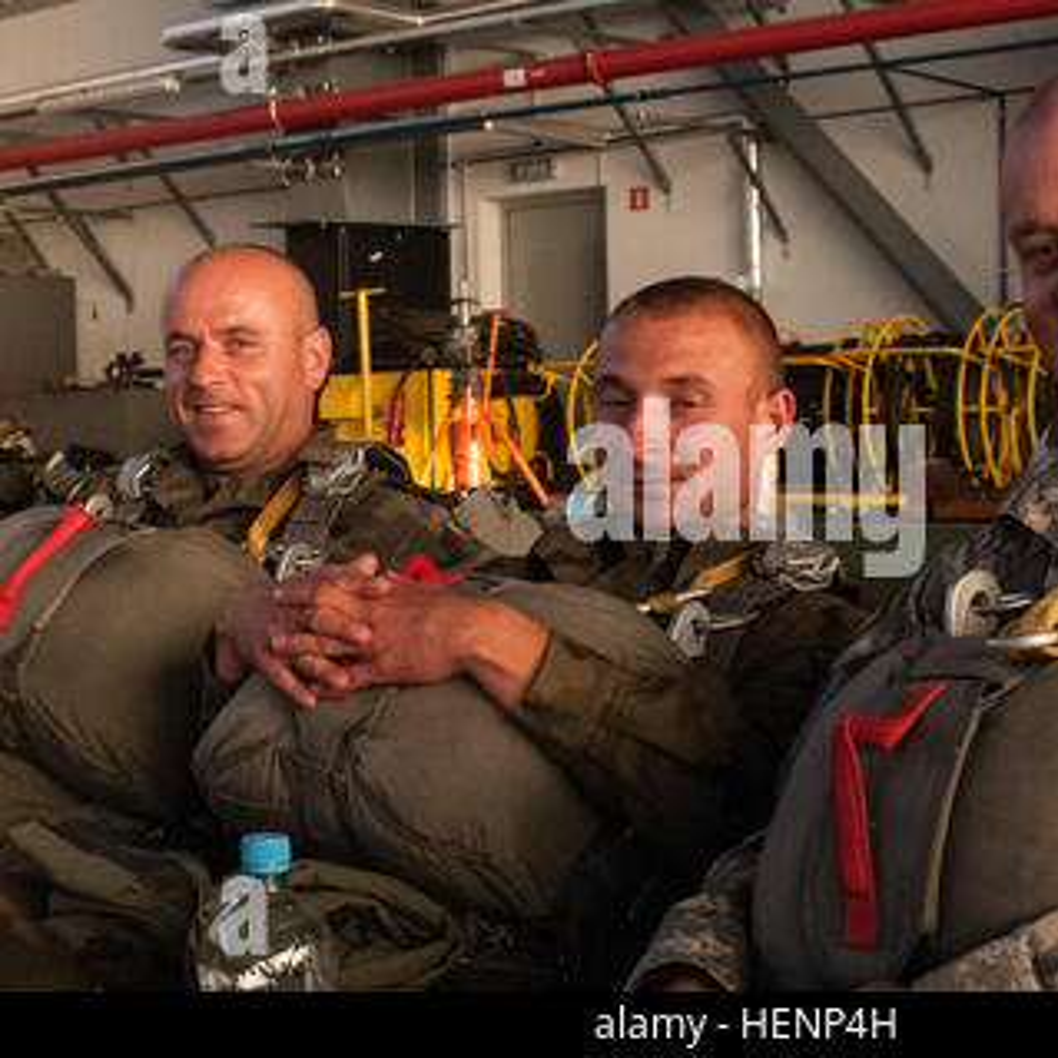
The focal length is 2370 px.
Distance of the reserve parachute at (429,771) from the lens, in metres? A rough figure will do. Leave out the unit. 1.62
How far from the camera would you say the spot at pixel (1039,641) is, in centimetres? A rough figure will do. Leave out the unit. 139
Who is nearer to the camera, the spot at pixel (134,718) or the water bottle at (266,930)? water bottle at (266,930)
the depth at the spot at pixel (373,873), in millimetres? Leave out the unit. 1653
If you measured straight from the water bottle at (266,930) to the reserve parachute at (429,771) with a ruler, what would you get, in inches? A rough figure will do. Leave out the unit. 6
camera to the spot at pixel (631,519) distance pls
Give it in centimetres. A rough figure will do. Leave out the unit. 210
